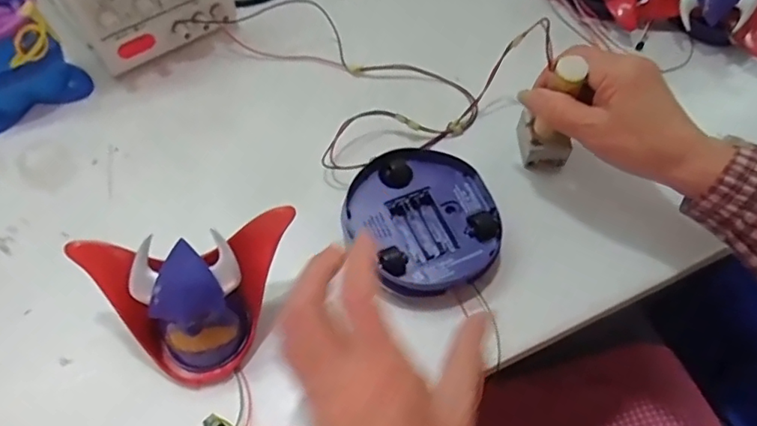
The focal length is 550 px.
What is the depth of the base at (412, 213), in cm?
39.8
